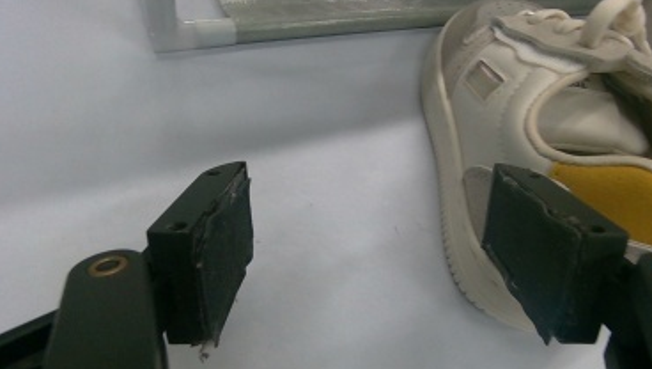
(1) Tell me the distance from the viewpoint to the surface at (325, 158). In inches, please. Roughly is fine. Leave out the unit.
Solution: 6
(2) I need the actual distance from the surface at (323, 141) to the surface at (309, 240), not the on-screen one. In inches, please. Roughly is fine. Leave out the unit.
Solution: 2
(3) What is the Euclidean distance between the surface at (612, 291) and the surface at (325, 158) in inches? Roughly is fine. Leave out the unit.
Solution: 4
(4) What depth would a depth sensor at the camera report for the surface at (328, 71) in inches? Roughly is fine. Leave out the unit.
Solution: 7
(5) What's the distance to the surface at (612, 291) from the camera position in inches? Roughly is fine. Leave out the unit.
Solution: 3
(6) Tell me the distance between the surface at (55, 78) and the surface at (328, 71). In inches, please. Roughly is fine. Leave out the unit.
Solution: 4
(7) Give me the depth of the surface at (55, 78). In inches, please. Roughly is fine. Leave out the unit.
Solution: 6
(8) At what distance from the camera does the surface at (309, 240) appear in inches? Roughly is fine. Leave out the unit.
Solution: 5
